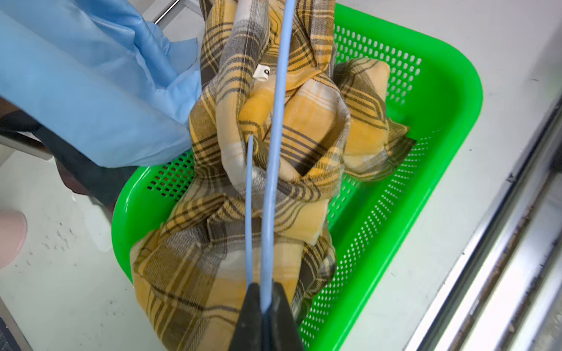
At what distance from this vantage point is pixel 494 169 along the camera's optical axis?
31.3 centimetres

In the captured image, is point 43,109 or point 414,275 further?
point 414,275

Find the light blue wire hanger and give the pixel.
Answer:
[287, 28]

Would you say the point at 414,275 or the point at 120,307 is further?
the point at 120,307

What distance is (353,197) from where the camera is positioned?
32.9 centimetres

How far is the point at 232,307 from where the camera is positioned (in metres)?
0.20

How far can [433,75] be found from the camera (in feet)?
0.90

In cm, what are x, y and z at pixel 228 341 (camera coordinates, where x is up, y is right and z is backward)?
(-11.4, -4.0, -19.6)

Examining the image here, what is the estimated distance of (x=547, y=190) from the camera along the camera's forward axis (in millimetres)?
298

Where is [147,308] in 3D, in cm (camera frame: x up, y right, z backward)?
(-10.2, -11.1, -21.4)

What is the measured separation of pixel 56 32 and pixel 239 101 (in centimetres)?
14.0

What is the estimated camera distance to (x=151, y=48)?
28.9cm

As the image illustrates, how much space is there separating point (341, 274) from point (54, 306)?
0.42 meters

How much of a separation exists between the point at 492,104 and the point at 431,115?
11.1cm

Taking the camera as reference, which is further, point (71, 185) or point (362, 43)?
point (71, 185)

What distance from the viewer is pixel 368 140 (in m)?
0.28

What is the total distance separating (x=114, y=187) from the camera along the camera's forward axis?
0.31 metres

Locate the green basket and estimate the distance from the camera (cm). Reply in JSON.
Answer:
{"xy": [450, 86], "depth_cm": 26.0}

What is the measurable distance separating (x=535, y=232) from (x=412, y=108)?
173 mm
